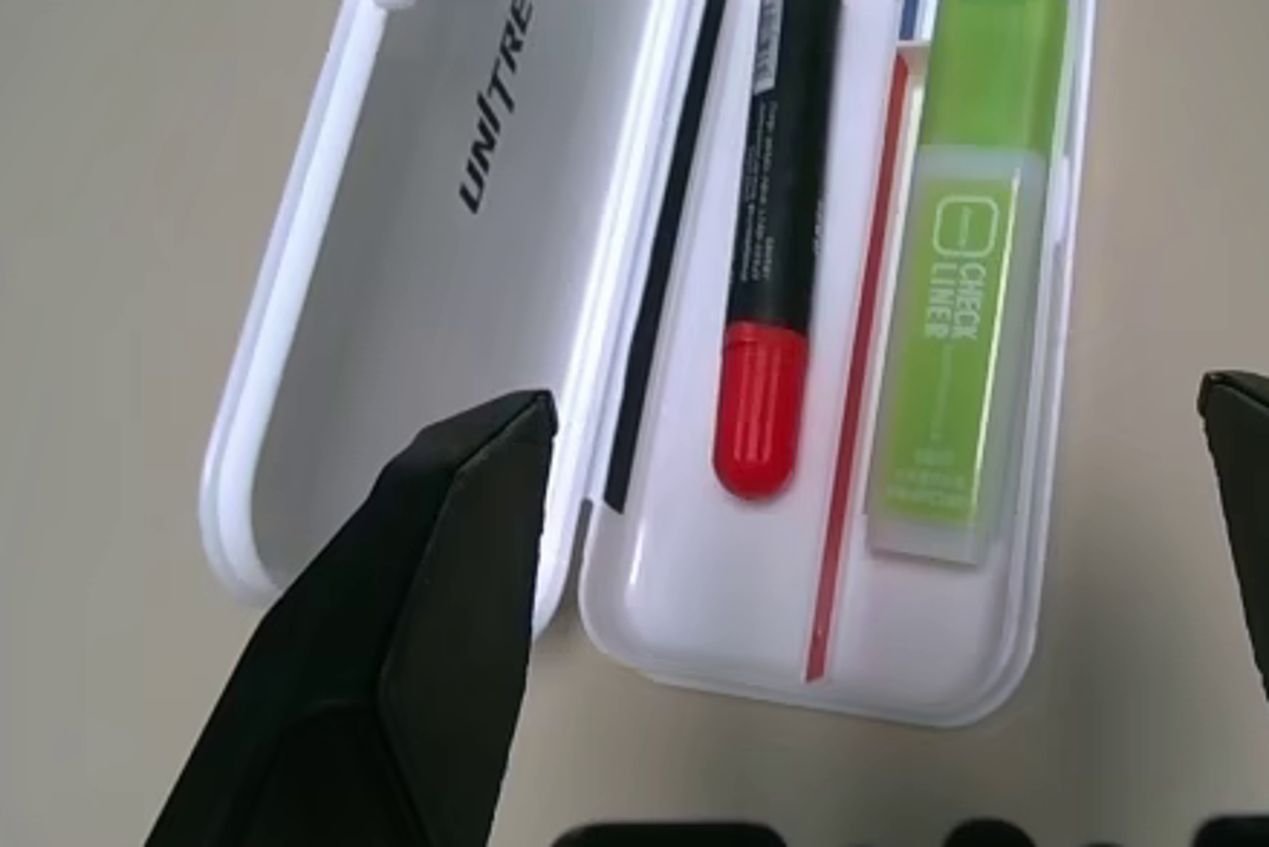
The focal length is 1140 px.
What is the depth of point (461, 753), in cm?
9.2
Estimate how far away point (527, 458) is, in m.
0.11
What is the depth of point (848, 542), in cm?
22.2
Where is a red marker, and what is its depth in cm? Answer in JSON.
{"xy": [770, 221], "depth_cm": 23.7}
